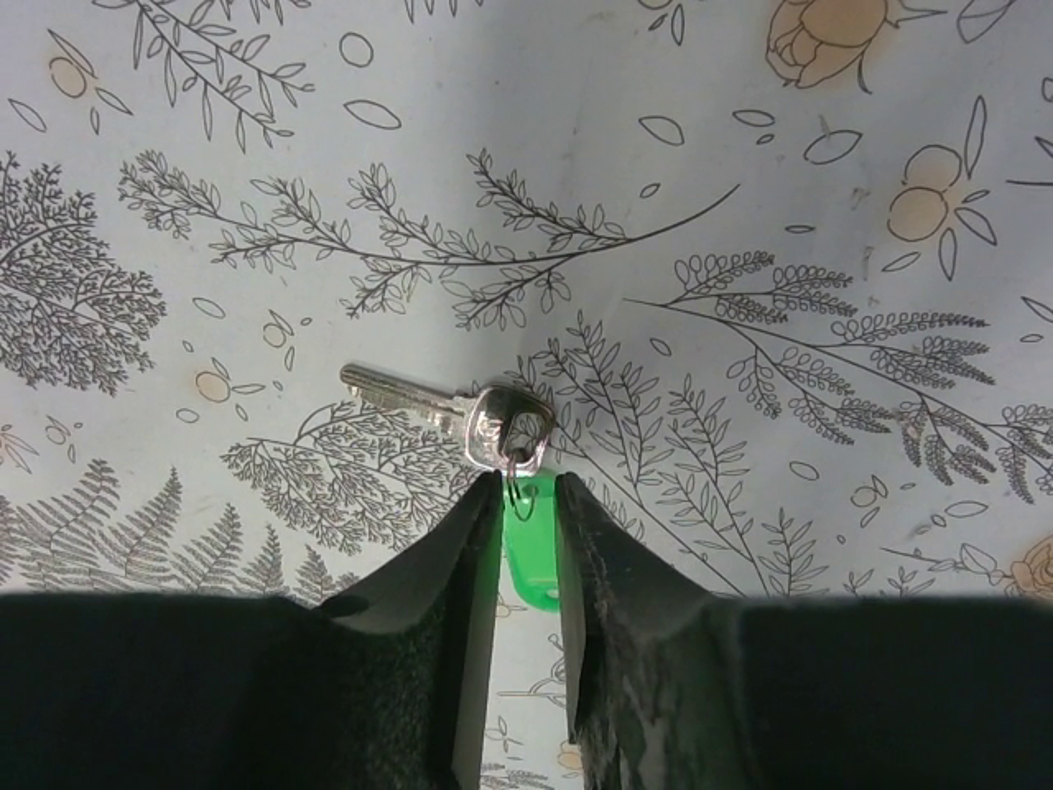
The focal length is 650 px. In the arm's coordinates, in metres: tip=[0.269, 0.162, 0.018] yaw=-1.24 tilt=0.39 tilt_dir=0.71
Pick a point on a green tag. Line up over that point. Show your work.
Green tag: pixel (528, 517)
Spot straight below the gripper: (536, 454)
Gap right in the picture: about -0.003 m
Gap up in the picture: about -0.020 m
Picture right, in the arm's axes = (cos(yaw), sin(yaw)) = (cos(-1.24), sin(-1.24)) = (0.325, -0.946)
Picture up, in the arm's axes = (-sin(yaw), cos(yaw)) = (0.946, 0.325)
Move = gap right * picture right + gap up * picture up = -0.003 * (0.325, -0.946) + (-0.020) * (0.946, 0.325) = (-0.020, -0.004) m
New position = tip + move = (0.269, 0.162) + (-0.020, -0.004) = (0.249, 0.158) m
Length of the move = sqrt((-0.020)^2 + (-0.004)^2) = 0.02040 m
Already lined up (within 0.02 m)? 0.02040 >= 0.02, so no
